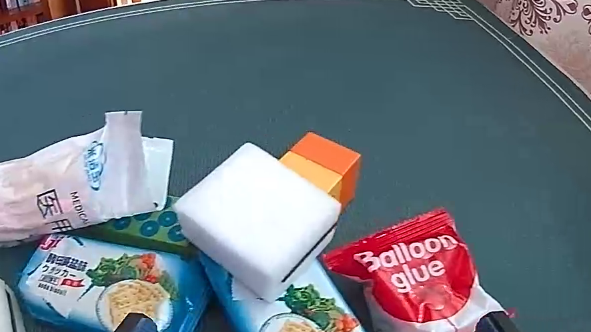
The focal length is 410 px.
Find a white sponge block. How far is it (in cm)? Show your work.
Position in the image: (260, 218)
Edges: (218, 263), (295, 172)
Span in pixels = √((295 - 218)² + (263 - 172)²) = 119 px
Physical span ≈ 4.7 cm
Depth = focal length × physical span / span in pixels = 410 × 4.7 / 119 = 16.2 cm
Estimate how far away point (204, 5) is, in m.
0.41
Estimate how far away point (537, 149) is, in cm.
27.5
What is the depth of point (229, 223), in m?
0.15
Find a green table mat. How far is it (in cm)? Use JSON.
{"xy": [383, 78], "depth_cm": 32.3}
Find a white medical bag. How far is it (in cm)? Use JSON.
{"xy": [43, 191], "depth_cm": 15.7}
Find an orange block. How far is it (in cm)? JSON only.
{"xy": [327, 165], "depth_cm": 20.1}
